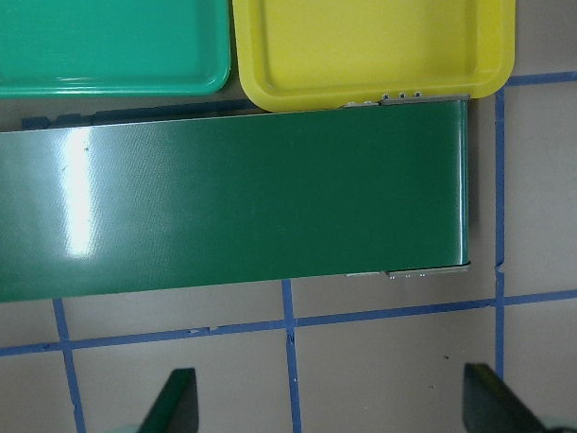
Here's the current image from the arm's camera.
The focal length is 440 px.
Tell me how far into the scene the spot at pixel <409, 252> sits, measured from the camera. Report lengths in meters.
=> Approx. 0.402 m
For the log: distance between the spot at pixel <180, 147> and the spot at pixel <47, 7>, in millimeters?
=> Approx. 200 mm
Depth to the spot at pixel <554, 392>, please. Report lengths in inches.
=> Approx. 20.3 in
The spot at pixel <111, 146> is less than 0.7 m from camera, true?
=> Yes
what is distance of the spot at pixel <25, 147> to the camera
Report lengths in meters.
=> Approx. 0.375 m
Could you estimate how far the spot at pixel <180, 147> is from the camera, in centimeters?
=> Approx. 38.0 cm
